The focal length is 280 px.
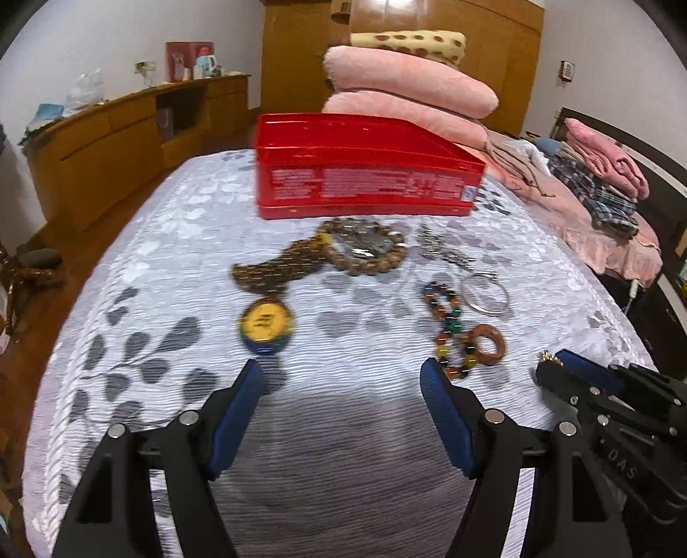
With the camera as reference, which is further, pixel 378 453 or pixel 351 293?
pixel 351 293

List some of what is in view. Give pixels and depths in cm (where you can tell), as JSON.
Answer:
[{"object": "wooden floor", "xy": [34, 307]}, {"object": "yellow round pendant", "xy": [266, 324], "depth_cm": 14.7}, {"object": "grey leaf-patterned bedspread", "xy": [172, 263], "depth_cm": 18.6}, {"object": "brown bead necklace", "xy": [324, 258]}, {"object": "red tin box", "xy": [364, 174], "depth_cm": 23.3}, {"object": "wooden sideboard", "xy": [118, 142]}]

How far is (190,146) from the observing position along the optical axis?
1605 mm

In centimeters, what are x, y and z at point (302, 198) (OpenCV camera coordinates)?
(-3.6, -7.2, 23.5)

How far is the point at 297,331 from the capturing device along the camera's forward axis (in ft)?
0.51

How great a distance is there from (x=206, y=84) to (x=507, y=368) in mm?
2412

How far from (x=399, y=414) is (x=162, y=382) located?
0.13 m

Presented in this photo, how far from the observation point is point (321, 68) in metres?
2.86

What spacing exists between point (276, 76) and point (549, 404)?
4.24 meters

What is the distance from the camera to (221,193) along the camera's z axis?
278mm

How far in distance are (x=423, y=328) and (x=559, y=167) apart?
53.73 inches

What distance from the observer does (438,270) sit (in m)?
0.21

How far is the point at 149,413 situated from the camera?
0.10 m

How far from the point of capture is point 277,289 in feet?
0.56

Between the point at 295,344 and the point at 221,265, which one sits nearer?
the point at 295,344

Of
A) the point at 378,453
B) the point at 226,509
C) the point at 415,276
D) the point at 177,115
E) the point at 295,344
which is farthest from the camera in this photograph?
the point at 177,115

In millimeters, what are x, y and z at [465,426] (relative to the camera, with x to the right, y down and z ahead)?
(36, 43, 66)

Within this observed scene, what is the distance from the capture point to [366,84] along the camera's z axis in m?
0.81
